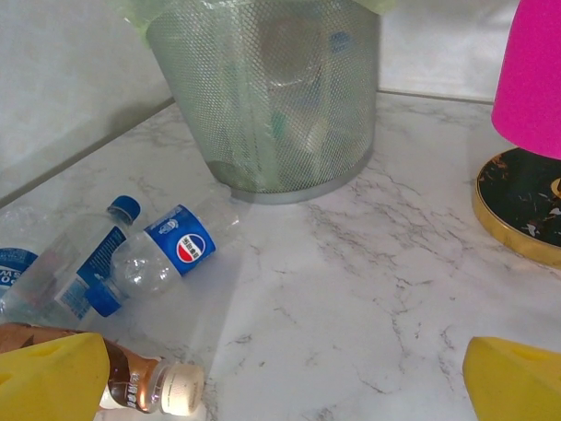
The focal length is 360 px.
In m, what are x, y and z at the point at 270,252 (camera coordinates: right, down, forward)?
(-0.010, 0.041, 0.353)

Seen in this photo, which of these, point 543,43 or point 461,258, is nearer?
point 543,43

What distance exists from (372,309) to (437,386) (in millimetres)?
70

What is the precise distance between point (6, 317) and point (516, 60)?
0.39 meters

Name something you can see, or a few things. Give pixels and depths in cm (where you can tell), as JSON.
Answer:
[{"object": "bin", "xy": [265, 111], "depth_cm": 32.6}, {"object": "clear bottle", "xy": [169, 253]}, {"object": "brown bottle", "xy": [141, 385], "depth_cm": 23.6}]

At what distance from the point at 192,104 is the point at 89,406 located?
30.7 cm

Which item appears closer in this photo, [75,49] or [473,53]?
[473,53]

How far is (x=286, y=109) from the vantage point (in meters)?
0.33

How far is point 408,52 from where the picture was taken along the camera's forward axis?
0.51 m

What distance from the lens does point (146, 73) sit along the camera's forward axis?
28.66 inches

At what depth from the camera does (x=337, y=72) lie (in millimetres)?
321

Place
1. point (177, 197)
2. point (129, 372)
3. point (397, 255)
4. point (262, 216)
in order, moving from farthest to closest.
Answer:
point (177, 197) → point (262, 216) → point (397, 255) → point (129, 372)

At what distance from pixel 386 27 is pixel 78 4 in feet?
1.63

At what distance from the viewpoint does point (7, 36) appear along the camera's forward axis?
53.9 centimetres

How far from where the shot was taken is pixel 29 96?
58.2 cm

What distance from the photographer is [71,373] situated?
0.08 metres

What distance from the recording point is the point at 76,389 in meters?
0.08

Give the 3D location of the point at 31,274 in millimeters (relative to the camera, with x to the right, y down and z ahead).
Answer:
(-220, 56, 319)
